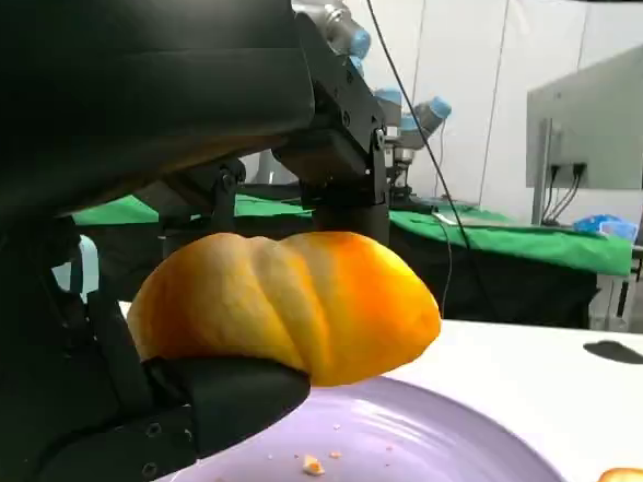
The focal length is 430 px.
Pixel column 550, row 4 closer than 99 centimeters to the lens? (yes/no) No
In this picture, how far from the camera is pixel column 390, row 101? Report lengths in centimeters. Roughly 114.0 centimeters
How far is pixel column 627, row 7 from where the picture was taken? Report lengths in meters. Roughly 1.967 meters
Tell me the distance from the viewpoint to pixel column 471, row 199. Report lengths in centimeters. Roughly 205.6 centimeters
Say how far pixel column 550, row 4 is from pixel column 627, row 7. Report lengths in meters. Roughly 0.348 meters
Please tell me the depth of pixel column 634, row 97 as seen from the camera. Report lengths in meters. Roughly 1.062 meters
